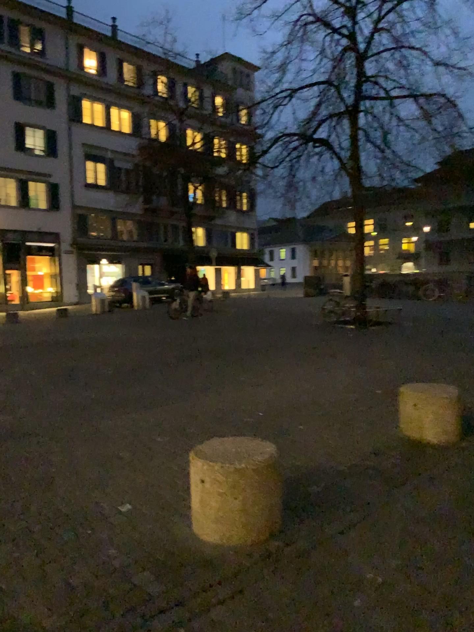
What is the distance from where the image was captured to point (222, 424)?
461 centimetres

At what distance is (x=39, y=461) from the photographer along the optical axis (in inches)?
150

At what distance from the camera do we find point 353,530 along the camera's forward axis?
275 cm

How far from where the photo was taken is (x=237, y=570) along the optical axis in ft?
7.81

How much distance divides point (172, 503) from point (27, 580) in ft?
3.10

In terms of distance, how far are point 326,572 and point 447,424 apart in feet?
7.72

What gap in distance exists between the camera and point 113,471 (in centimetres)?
360

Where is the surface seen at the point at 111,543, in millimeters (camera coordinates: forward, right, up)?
(2627, -626, -1174)

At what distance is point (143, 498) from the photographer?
316 cm

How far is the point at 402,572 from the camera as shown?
2352 mm

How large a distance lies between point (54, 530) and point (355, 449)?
226cm

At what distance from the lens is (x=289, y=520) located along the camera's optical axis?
287 centimetres

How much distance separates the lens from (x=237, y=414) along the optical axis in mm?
4887

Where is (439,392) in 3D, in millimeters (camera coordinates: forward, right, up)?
(4352, 1690, -693)

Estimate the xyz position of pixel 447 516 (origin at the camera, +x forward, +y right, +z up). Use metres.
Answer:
(2.93, 1.18, -1.16)
